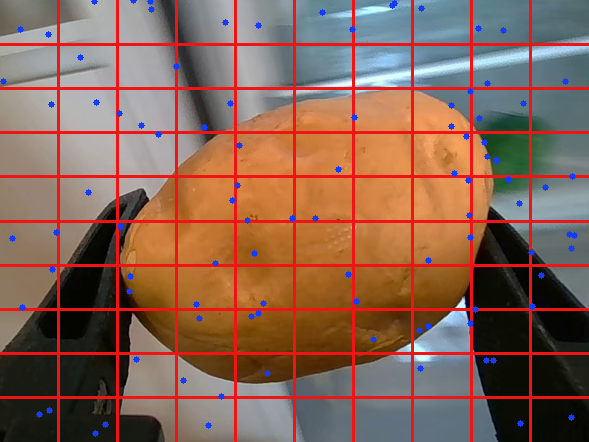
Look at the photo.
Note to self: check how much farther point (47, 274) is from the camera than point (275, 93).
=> about 14.5 centimetres
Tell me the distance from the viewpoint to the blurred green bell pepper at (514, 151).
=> about 55.8 centimetres
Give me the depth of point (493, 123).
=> about 57.7 centimetres
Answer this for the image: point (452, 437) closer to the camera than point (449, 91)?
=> nope
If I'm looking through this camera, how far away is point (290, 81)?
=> about 51.7 centimetres
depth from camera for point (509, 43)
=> about 51.6 centimetres
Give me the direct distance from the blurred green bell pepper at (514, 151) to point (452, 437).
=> about 72.0 centimetres
